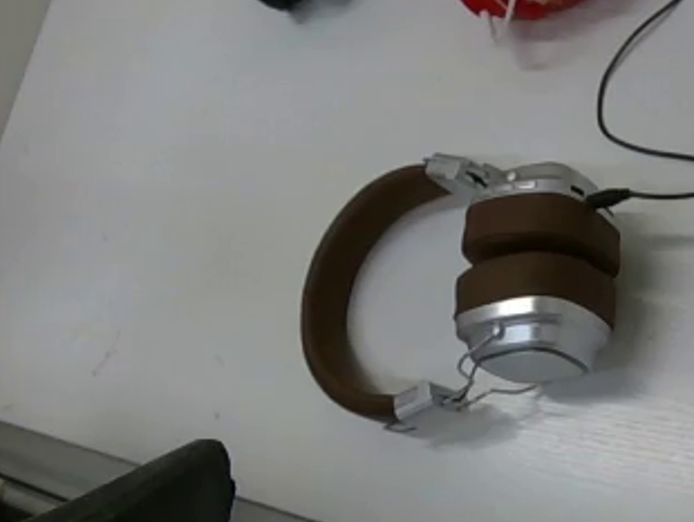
Prompt: Which one is farther, camera-wise: the surface at (341,131) or the surface at (560,366)?
Response: The surface at (341,131)

Prompt: Measure how far the headphones seen at (536,278) and the surface at (482,252) are from each other. Give it in millimeters.
Response: 41 mm

Prompt: distance camera the surface at (296,243)
Give it in millimeters.
Response: 612 mm

Prompt: From where the camera stands, is the surface at (482,252) or the surface at (442,171) closer?
Response: The surface at (482,252)

Prompt: Report the depth value at the headphones seen at (536,278). Give it in millimeters.
Response: 398 mm

Prompt: Need depth of the surface at (231,151) from the camera. Give it in millimeters.
Response: 689 mm

